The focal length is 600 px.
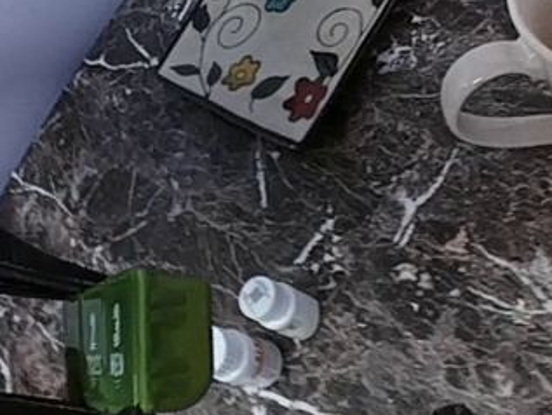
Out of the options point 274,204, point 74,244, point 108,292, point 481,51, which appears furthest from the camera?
point 74,244

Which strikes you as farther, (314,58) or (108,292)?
(314,58)

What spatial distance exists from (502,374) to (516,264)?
0.061 metres

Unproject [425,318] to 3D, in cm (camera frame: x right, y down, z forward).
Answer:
(8.6, 6.5, 33.4)

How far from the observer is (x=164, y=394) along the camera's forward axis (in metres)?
0.149

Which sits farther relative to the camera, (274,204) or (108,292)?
(274,204)

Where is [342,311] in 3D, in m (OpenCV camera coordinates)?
(0.041, 0.064, 0.366)

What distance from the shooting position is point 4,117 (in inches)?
26.57

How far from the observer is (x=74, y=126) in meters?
0.624

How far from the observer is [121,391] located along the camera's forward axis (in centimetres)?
15.6

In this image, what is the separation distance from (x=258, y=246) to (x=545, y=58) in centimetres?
26.2

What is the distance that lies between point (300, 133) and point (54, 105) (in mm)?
383

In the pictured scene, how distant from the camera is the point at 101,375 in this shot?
0.170 meters

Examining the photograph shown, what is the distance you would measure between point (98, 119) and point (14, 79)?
15.8 centimetres

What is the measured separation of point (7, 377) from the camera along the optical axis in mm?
537

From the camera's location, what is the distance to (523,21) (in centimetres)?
20.8

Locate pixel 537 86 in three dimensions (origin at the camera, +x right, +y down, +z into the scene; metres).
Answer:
(0.162, -0.072, 0.340)

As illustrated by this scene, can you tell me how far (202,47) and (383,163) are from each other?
0.226 meters

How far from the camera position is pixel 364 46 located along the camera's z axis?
0.406 metres

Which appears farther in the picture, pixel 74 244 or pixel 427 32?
pixel 74 244

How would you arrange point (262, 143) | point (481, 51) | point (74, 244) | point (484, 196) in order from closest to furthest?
point (481, 51) < point (484, 196) < point (262, 143) < point (74, 244)

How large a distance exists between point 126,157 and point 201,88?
108mm

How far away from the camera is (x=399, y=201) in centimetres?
37.1
